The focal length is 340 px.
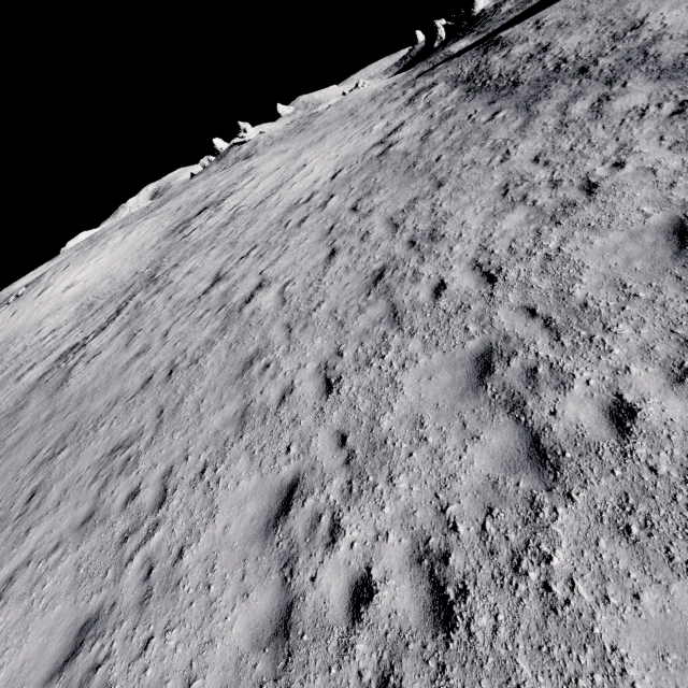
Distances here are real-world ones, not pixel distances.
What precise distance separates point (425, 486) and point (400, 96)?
26.0 m

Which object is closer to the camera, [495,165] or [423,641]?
[423,641]

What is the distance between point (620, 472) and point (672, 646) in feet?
5.28

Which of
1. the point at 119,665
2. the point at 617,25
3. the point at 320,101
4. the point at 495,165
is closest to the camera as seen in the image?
the point at 119,665

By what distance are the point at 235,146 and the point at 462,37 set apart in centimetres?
3276

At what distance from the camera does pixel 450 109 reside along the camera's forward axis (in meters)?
15.6

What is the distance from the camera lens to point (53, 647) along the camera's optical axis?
590 cm

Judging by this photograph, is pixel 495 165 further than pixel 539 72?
No

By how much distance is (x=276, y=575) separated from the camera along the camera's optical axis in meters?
5.09

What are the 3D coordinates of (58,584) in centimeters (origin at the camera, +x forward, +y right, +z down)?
(681, -565, 476)

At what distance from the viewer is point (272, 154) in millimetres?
31828

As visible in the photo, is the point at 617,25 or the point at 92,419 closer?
the point at 92,419

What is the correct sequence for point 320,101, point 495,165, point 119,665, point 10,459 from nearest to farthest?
1. point 119,665
2. point 495,165
3. point 10,459
4. point 320,101

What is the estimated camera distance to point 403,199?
11.5 meters

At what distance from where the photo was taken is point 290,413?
7.18 metres

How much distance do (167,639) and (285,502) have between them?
249 cm

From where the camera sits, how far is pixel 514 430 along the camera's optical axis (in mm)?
4992

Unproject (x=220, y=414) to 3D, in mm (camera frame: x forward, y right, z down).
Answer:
(8148, -2916, 1668)

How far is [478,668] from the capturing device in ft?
11.6

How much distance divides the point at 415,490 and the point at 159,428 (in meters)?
6.93

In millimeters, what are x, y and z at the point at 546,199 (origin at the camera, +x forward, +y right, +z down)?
(8203, 4832, -3448)

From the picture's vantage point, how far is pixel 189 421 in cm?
848

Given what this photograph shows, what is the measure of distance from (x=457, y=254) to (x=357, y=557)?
6.74m
